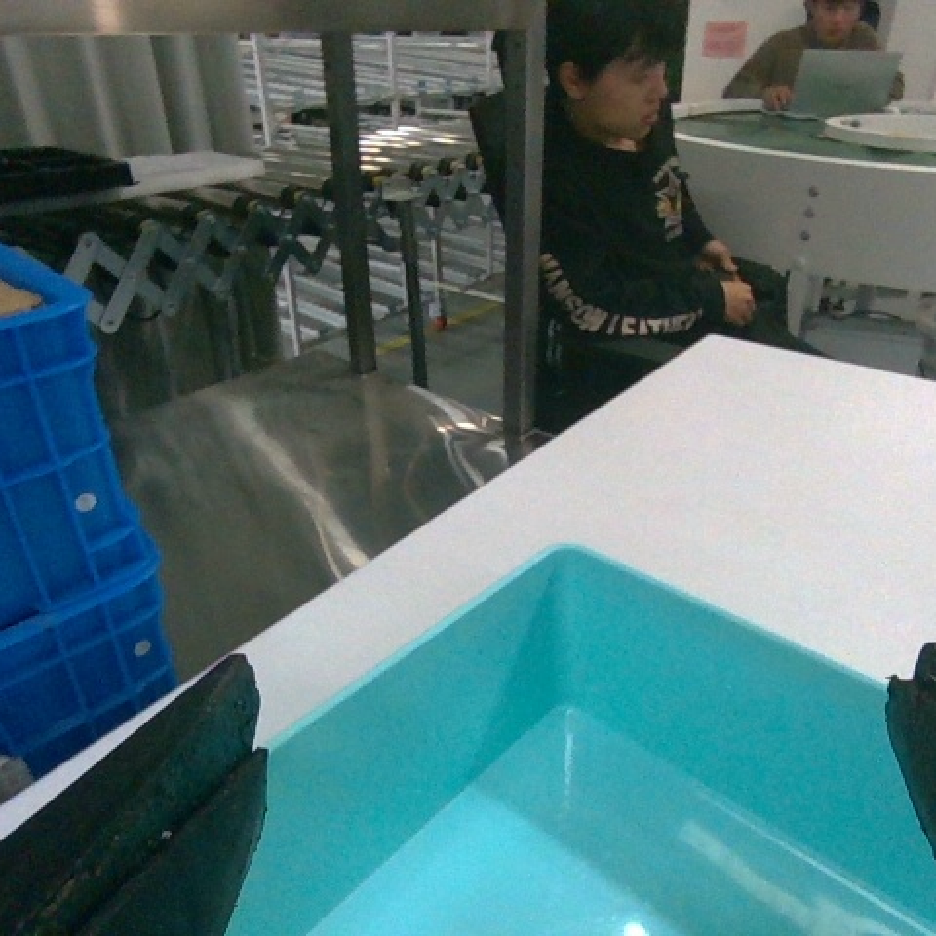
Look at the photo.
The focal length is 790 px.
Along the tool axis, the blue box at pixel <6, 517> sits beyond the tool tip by 10 in.
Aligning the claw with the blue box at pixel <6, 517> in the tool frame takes 10 in to the left and 6 in down.
